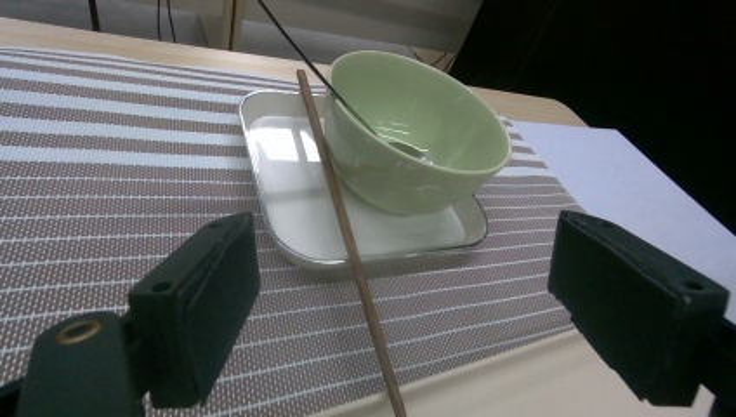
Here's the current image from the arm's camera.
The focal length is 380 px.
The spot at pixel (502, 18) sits 120.6 centimeters from the camera.
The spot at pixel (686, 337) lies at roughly 6.4 centimeters from the camera.
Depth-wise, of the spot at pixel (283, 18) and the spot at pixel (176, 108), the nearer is the spot at pixel (176, 108).
